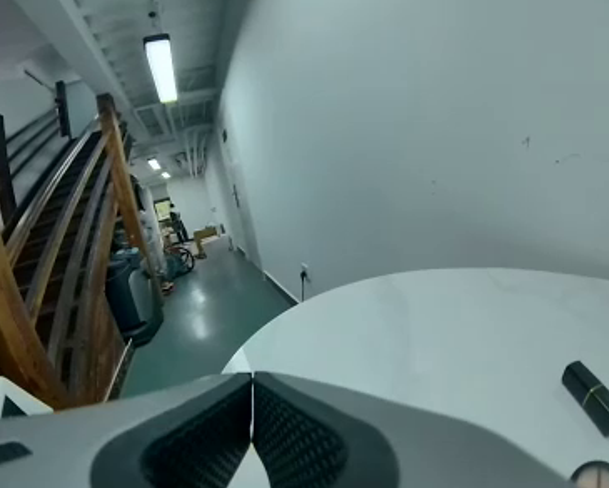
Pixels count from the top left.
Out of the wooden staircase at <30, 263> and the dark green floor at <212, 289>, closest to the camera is the wooden staircase.
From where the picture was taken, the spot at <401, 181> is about 0.75 meters away.
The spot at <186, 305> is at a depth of 2.46 meters.
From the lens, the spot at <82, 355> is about 0.96 meters away.
